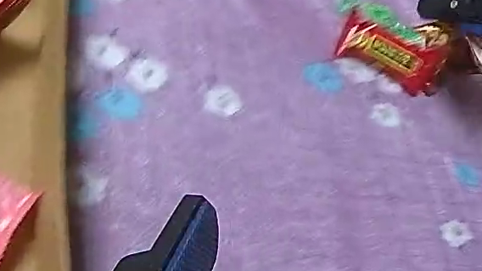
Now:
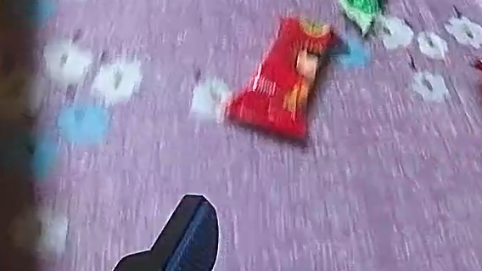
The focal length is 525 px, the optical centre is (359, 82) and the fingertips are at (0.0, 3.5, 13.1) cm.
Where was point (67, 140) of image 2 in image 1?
[107, 116]
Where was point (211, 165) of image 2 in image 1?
[220, 154]
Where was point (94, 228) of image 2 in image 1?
[126, 190]
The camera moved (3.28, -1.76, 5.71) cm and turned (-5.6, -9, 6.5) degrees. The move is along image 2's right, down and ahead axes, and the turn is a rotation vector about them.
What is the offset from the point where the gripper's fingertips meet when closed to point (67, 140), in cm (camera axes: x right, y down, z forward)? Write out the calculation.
Same point in image 1: (107, 116)
Lens distortion: too large to triangulate
Estimated depth ≈ 17.5 cm
Right of the camera ≈ -11.0 cm
Down from the camera ≈ 2.2 cm
From the fingertips = (right, down, depth) - fingertips = (-11.0, 2.2, 17.5) - (0.0, 3.5, 13.1) = (-11.0, -1.3, 4.4) cm
Between the fingers? no
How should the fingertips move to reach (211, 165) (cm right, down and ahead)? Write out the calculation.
Same point in image 1: (220, 154)
Lens distortion: small
With the camera's turn undone = (220, 154) rotated by (5.6, 9, -6.5) degrees = (312, 111)
Disparity in x = 312 - 211 = 101 px
Pixels from centre = 312 - 359 = -47 px
Depth = (focal length * move right - pixels from centre * move ahead) / disparity = (525 * 3.28 - (-47) * 5.71) / 101 = (1722 - (-268.37)) / 101 = 1990.37 / 101 = 19.7 cm
Right of the camera ≈ -5.8 cm
Down from the camera ≈ 3.2 cm
From the fingertips = (right, down, depth) - fingertips = (-5.8, 3.2, 19.7) - (0.0, 3.5, 13.1) = (-5.8, -0.3, 6.6) cm
Between the fingers? no
